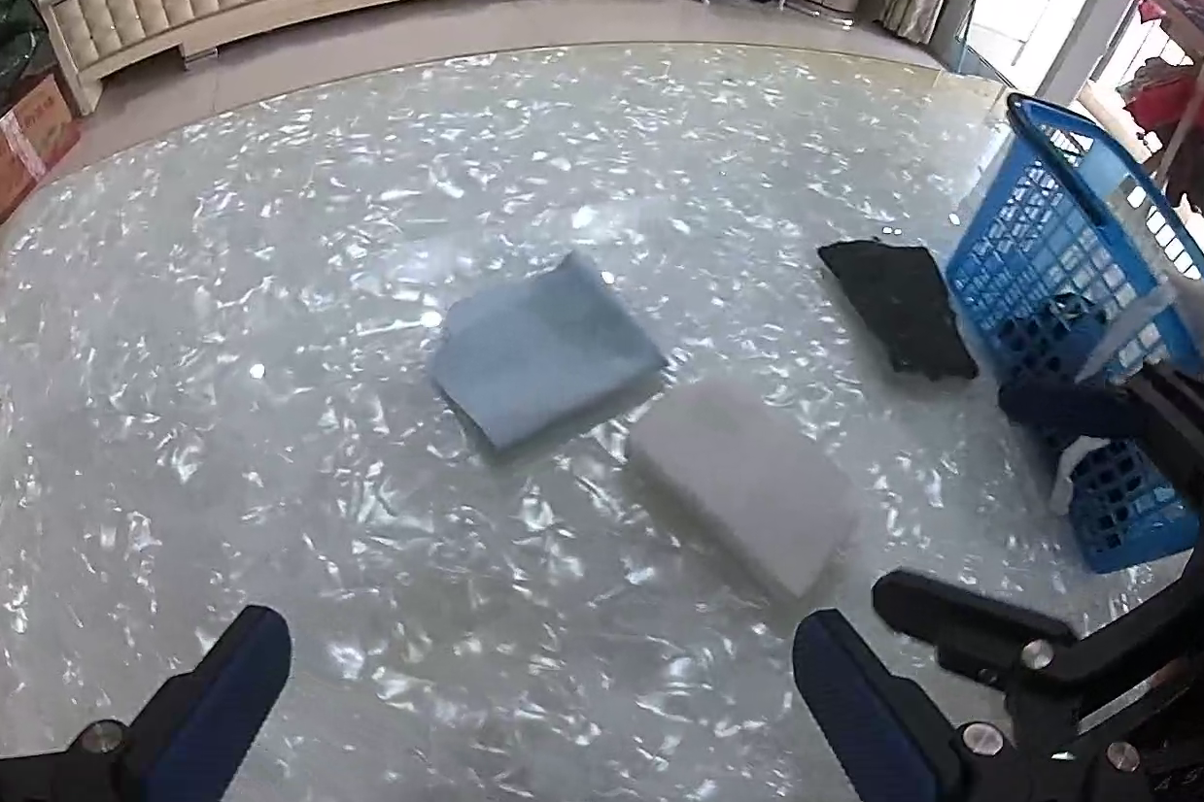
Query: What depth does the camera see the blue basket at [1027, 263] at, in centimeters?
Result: 22.6 cm.
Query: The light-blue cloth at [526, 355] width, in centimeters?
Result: 8.7 cm.
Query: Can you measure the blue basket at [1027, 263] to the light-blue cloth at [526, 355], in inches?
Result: 10.7 in.
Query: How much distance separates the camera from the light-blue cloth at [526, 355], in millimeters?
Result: 251 mm.
